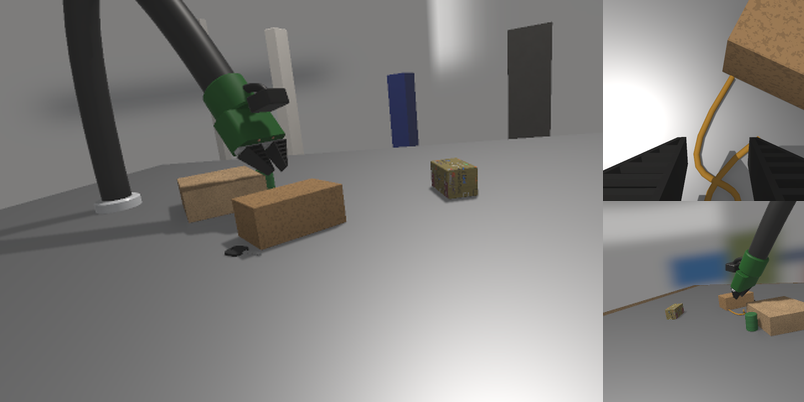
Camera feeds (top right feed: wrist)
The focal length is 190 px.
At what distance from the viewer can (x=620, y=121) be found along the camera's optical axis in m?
0.16

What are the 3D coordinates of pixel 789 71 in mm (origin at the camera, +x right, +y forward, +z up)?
(53, 111, 18)

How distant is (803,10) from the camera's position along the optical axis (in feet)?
0.38

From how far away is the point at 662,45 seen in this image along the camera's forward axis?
17.2cm

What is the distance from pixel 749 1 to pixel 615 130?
138mm

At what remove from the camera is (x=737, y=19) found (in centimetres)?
17.6

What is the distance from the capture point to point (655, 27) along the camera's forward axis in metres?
0.18

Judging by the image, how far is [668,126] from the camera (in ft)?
0.51

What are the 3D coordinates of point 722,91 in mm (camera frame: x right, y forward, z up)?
(17, 155, 7)

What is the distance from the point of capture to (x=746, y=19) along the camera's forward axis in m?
0.12

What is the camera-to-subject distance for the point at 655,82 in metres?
0.16

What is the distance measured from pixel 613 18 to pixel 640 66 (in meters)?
0.06

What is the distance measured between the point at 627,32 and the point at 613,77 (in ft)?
0.14

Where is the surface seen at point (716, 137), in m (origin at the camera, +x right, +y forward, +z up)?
(0.011, 0.151, -0.030)

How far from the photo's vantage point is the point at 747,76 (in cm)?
14.7

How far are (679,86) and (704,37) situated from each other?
0.05 m
